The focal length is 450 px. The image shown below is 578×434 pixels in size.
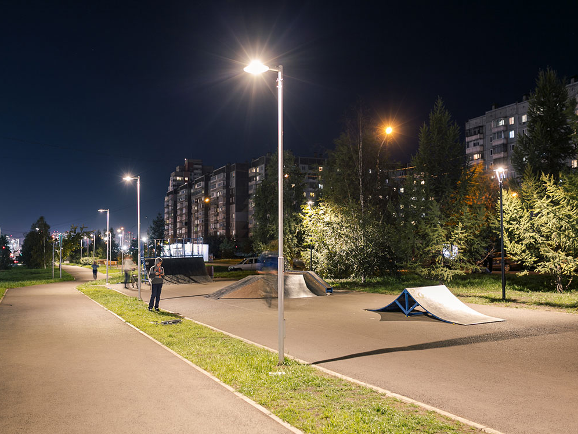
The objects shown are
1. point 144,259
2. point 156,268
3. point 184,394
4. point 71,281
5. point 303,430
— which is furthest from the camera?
point 71,281

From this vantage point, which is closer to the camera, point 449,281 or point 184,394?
point 184,394

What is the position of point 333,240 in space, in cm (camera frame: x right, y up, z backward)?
(294, -154, -3018)

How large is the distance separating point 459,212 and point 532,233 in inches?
164

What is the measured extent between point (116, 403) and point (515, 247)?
22.6 m

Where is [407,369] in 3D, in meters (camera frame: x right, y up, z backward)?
(2.25, -2.88, -8.66)

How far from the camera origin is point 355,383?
24.9 feet

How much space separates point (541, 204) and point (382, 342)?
16.0 metres

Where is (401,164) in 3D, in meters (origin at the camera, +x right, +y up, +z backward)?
(9.45, 4.40, -38.48)

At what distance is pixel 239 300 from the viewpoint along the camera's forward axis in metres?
21.7

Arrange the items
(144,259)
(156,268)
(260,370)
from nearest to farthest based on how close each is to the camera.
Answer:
(260,370) → (156,268) → (144,259)

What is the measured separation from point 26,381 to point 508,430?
24.2 feet

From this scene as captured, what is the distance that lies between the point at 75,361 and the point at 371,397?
19.7ft

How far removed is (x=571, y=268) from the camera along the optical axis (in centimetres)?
2217

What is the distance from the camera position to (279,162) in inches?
375

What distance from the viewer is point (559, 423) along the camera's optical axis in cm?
578

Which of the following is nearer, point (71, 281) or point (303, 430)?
point (303, 430)

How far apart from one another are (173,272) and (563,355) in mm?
27658

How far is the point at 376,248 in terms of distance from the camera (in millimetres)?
29238

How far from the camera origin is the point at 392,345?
10918mm

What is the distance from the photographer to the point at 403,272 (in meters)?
39.7

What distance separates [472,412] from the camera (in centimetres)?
619

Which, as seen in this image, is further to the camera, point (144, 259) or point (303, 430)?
point (144, 259)
